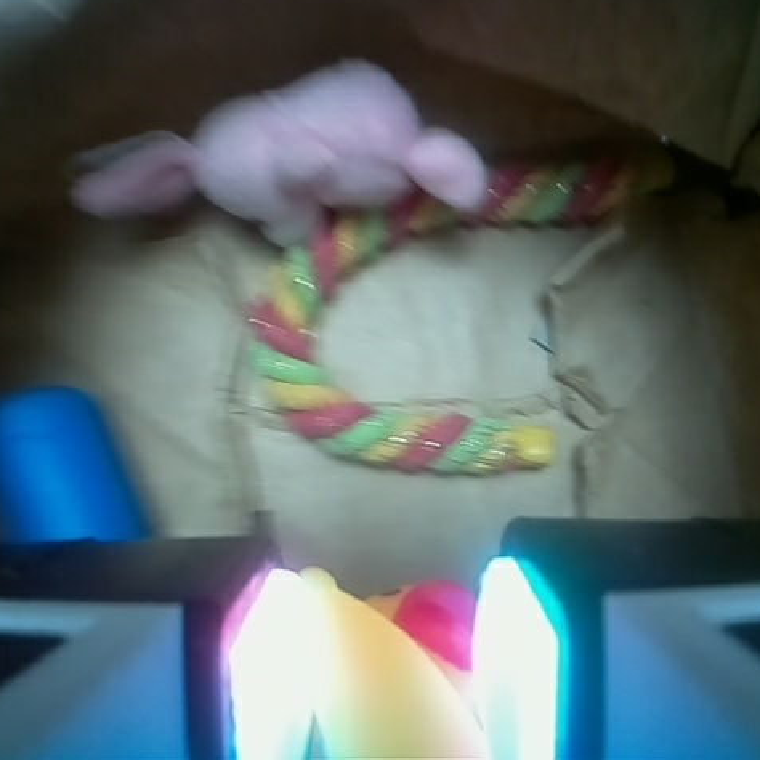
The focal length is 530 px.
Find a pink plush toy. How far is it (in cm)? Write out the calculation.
Pixel: (300, 143)
Endpoints: (262, 93), (290, 244)
Span in pixels = sqrt((290 - 262)^2 + (244 - 93)^2) = 154 px
Physical span: about 4.2 cm
Depth = focal length * physical span / span in pixels = 530 * 4.2 / 154 = 14.5 cm
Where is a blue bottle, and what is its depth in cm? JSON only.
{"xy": [52, 465], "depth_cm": 13.8}
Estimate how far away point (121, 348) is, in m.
0.172
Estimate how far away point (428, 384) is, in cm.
17.3
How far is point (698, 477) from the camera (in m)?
0.166
